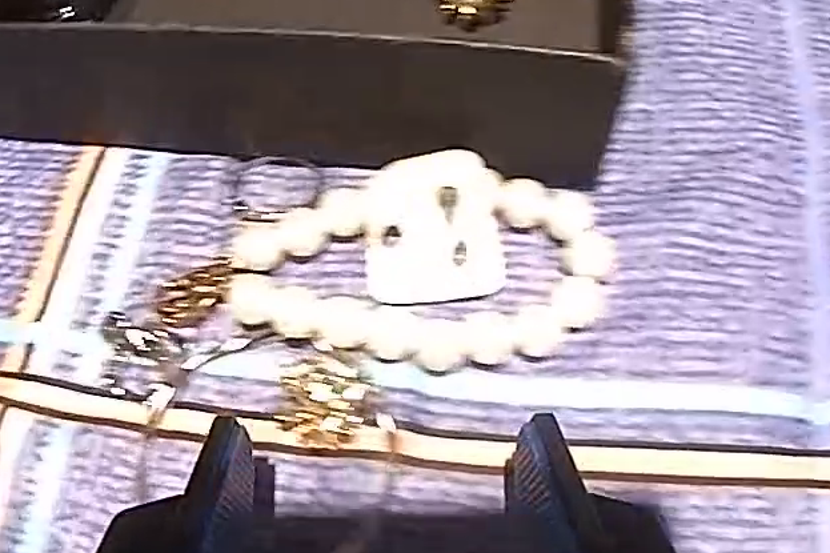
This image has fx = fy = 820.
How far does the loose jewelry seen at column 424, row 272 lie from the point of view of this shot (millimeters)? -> 160 millimeters
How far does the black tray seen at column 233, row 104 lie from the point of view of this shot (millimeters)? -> 164 millimeters
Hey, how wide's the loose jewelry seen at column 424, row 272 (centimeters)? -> 2.7 centimeters
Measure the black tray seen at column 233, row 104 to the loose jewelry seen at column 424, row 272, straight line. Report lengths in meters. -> 0.051 meters
